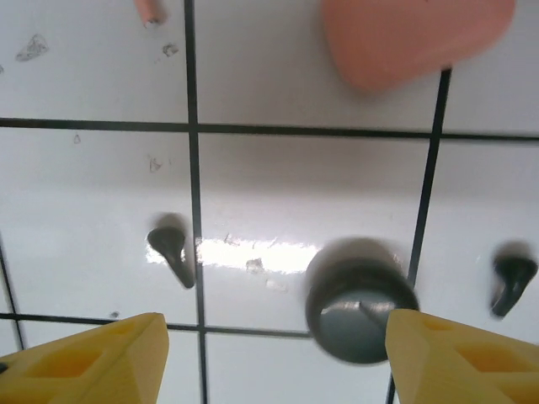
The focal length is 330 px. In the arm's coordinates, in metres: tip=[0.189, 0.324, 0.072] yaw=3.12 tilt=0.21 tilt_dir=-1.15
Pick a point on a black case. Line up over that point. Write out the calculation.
Black case: pixel (360, 301)
Spot straight below the gripper: (287, 244)
Error right in the picture ≈ 0.031 m
Error up in the picture ≈ -0.018 m
Picture right, in the arm's axes = (cos(yaw), sin(yaw)) = (cos(3.12), sin(3.12)) = (-1.000, 0.022)
Picture up, in the arm's axes = (-sin(yaw), cos(yaw)) = (-0.022, -1.000)
Move = error right × picture right + error up × picture up = 0.031 × (-1.000, 0.022) + (-0.018) × (-0.022, -1.000) = (-0.031, 0.019) m
Target = tip + move = (0.189, 0.324) + (-0.031, 0.019) = (0.158, 0.343) m
Distance to move = √((-0.031)² + 0.019²) = 0.036 m
Lined up to begin with (within 0.02 m)? 0.036 ≥ 0.02, so no
